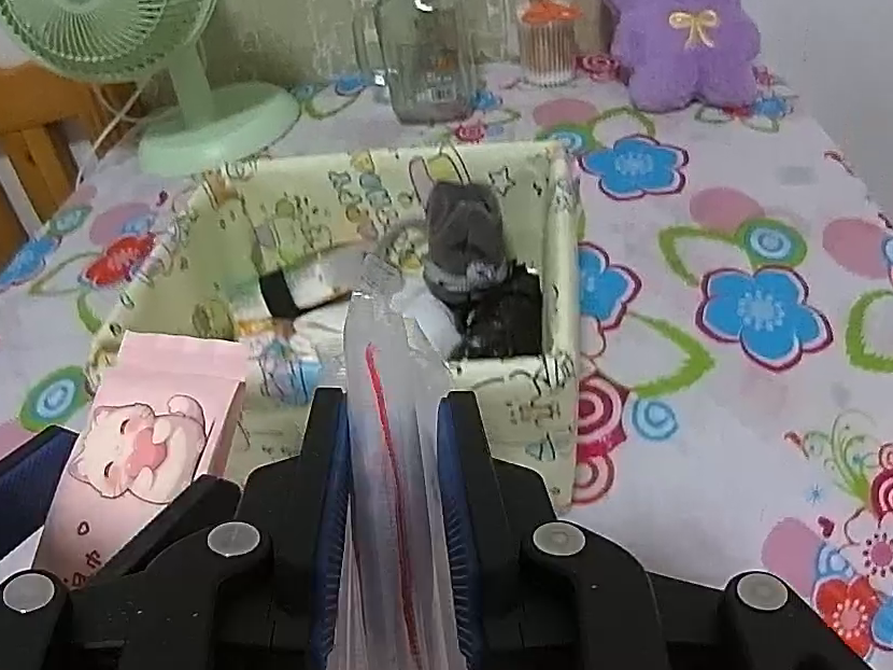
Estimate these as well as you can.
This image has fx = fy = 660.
Which is the closer of the two, the grey bundled cloth at [465, 228] or the purple plush toy? Use a full sentence. Between the grey bundled cloth at [465, 228] and the purple plush toy, the lens is nearest to the grey bundled cloth.
How wide is the grey bundled cloth at [465, 228], so I know how far to open the claw? Tell me briefly. Measured across, the grey bundled cloth at [465, 228] comes to 3.5cm.
The grey bundled cloth at [465, 228] to the purple plush toy at [686, 39], how far? Use a full sentence. The vector from the grey bundled cloth at [465, 228] to the purple plush toy at [686, 39] has a length of 34.0cm.
What's the overall length of the grey bundled cloth at [465, 228]? Use a full sentence. The longest measurement of the grey bundled cloth at [465, 228] is around 5.5cm.
